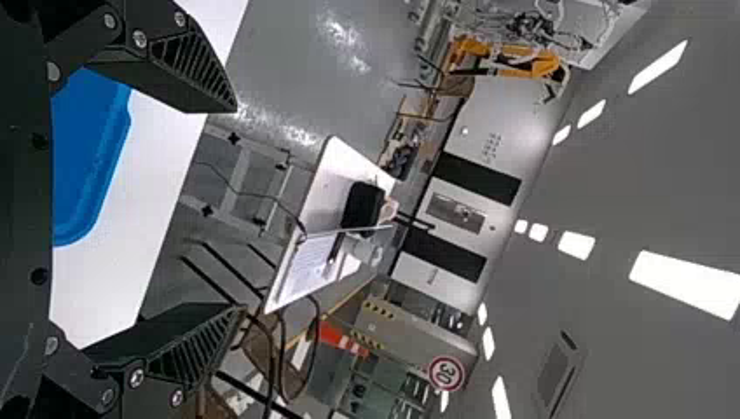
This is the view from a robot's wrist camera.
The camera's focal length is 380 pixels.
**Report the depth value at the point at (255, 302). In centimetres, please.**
280.8 centimetres, roughly.

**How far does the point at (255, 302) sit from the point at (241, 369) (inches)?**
Roughly 42.1 inches.

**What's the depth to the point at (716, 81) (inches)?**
129.5 inches or so.

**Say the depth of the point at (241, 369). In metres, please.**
Somewhere near 3.461 metres.

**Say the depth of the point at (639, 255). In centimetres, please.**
Its depth is about 319.3 centimetres.

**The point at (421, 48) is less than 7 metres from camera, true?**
Yes.

